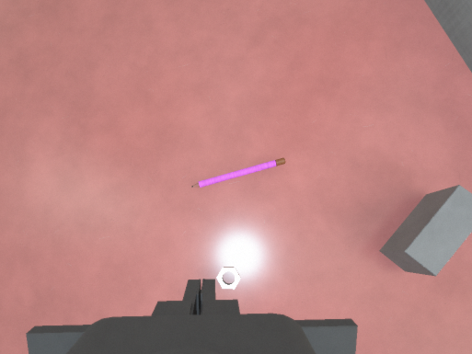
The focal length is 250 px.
Query: Work out where to send the fingers, relative to themselves, to reach the pen. I need it in m. Answer in a sentence.
Result: Using the gripper's own axes, the move from the fingertips to the pen is 0.039 metres to the right, 0.070 metres up and 0.197 metres forward.
Query: Work out where to send the fingers, relative to themselves, to reach the block. I need it in m. Answer in a sentence.
Result: Using the gripper's own axes, the move from the fingertips to the block is 0.238 metres to the right, 0.011 metres up and 0.112 metres forward.
Query: Work out where to send the fingers, relative to themselves, to reach the point at (431,164). I need it in m. Answer in a sentence.
Result: Using the gripper's own axes, the move from the fingertips to the point at (431,164) is 0.286 metres to the right, 0.082 metres up and 0.182 metres forward.
